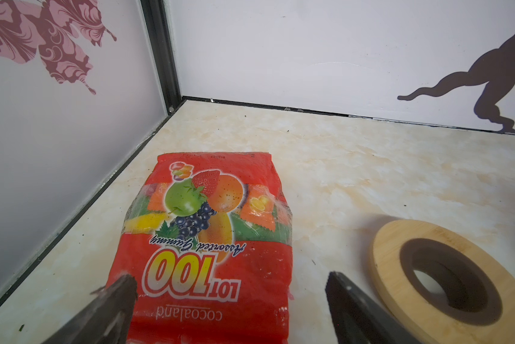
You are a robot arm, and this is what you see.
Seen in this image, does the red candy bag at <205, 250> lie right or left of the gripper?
Left.
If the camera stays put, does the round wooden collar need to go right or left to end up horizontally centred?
Left.
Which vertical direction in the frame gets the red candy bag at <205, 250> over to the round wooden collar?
Down.
